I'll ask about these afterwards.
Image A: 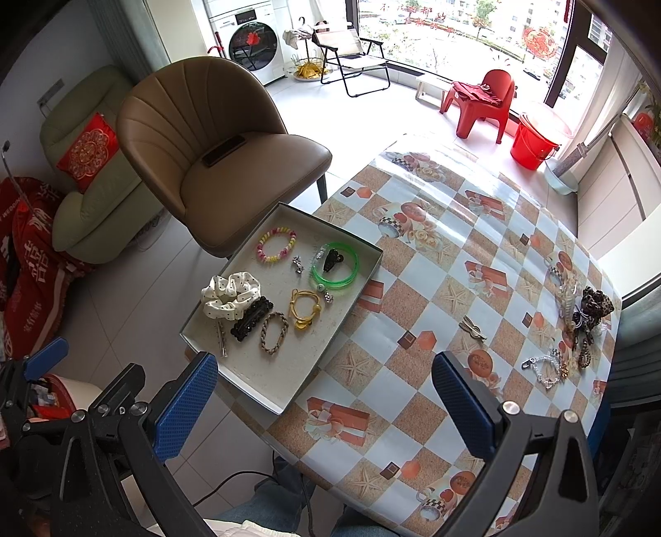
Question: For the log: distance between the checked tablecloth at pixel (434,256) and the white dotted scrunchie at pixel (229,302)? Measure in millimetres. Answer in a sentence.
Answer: A string stretched from the checked tablecloth at pixel (434,256) to the white dotted scrunchie at pixel (229,302) would measure 349 mm.

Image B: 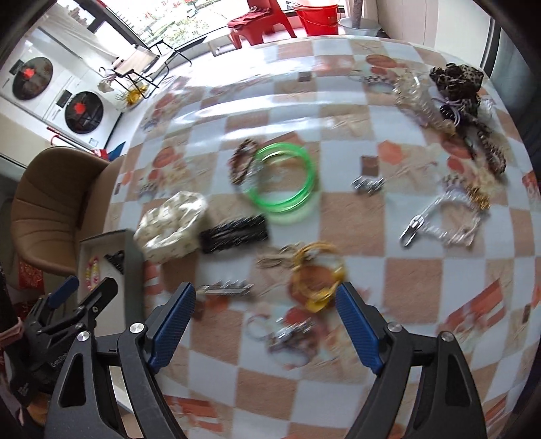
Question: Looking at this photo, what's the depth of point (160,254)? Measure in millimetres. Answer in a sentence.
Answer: Along the camera's viewing axis, point (160,254) is 204 mm out.

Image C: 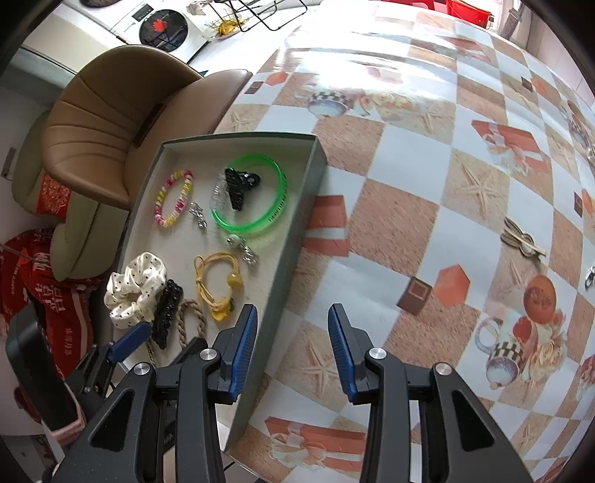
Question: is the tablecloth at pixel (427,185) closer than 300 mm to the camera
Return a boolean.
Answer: true

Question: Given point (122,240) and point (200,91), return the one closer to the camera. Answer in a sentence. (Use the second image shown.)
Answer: Looking at point (122,240) and point (200,91), what sits nearer the lens is point (122,240).

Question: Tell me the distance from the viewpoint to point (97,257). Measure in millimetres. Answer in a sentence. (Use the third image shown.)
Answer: The depth of point (97,257) is 941 mm.

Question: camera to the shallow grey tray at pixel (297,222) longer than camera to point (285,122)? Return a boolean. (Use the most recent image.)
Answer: false

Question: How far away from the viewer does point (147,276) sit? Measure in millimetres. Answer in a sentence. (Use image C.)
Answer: Looking through the camera, point (147,276) is about 220 mm away.

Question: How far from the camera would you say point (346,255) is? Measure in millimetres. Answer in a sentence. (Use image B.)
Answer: Point (346,255) sits 180 mm from the camera.

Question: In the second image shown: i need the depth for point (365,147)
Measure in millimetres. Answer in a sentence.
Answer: By my estimate, point (365,147) is 196 mm from the camera.

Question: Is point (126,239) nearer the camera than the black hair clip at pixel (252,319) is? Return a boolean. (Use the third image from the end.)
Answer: false

